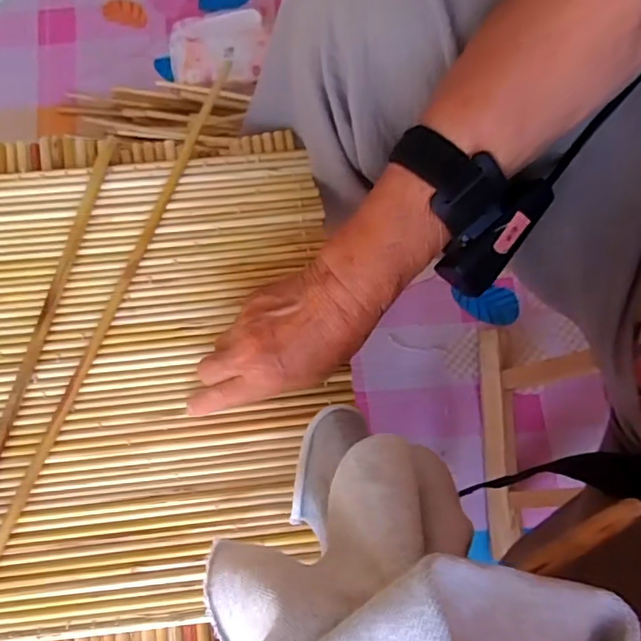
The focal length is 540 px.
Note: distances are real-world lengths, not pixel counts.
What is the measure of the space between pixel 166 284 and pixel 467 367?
43.0 centimetres

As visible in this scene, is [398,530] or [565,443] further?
[565,443]

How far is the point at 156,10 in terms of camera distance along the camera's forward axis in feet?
2.92

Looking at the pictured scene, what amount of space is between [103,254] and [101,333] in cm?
6.8

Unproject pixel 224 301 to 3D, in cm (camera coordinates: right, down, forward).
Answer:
(-8.0, -1.3, 43.5)

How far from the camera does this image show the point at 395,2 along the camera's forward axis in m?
0.36

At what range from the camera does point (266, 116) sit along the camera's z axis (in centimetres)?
51.4

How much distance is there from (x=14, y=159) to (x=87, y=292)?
0.14m

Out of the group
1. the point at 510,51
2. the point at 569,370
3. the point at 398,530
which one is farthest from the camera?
the point at 569,370

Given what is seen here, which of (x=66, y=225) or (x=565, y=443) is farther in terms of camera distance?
(x=565, y=443)

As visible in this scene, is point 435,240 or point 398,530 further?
point 435,240

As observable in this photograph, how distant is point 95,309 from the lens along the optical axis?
41.3cm

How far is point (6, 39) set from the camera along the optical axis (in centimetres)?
82.9

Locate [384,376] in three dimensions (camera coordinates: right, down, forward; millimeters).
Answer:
(75, 78, 713)

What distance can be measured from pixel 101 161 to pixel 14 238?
3.84 inches

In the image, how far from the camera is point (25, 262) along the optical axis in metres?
0.42

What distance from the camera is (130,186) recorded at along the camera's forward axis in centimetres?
46.2

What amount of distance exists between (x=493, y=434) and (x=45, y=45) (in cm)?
84.1

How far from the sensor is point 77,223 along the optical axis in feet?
1.44

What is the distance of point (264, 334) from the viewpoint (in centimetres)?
34.7

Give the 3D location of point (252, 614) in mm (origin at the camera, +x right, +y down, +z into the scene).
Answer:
(-29, 128, 213)

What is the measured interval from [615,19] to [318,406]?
257 millimetres

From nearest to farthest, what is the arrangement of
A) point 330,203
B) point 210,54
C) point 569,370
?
point 330,203, point 569,370, point 210,54
